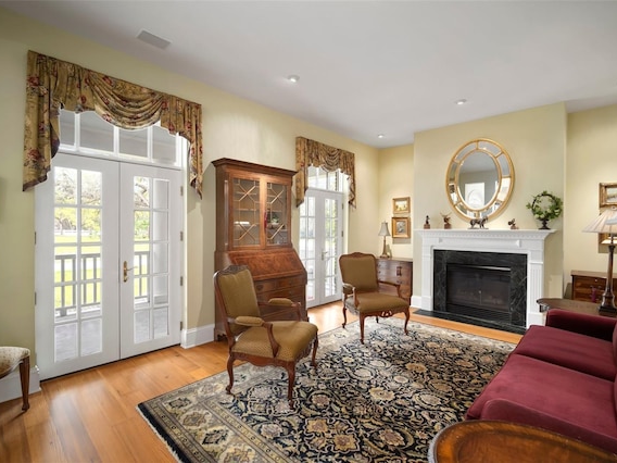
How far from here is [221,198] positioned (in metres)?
3.78

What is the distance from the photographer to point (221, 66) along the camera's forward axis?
328cm

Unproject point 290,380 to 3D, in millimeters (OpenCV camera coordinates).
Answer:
(-135, 1150, 2357)

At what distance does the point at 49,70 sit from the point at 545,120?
564 centimetres

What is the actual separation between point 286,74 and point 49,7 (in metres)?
2.02

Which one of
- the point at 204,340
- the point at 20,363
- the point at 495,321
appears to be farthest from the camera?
the point at 495,321

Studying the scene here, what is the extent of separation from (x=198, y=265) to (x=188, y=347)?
937 mm

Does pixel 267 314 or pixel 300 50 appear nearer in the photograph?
pixel 300 50

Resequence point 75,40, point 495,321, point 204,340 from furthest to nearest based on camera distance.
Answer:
point 495,321
point 204,340
point 75,40

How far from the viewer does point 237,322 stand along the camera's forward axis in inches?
99.4

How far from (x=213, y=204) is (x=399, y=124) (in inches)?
128

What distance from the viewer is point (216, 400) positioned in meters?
2.46

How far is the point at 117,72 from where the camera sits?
306cm

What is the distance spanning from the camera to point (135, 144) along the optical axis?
11.0 feet

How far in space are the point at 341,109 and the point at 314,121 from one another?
25.7 inches

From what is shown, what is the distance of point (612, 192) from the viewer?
4076 millimetres

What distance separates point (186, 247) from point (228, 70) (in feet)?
6.67

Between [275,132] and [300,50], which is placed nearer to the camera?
[300,50]

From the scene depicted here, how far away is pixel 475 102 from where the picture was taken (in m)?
4.06

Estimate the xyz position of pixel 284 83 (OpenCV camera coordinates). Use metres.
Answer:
(-0.28, -1.75, 3.62)

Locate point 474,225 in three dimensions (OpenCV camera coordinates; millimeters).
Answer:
(2586, -95, 4679)

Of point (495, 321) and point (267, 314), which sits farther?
point (495, 321)

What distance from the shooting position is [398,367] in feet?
9.83
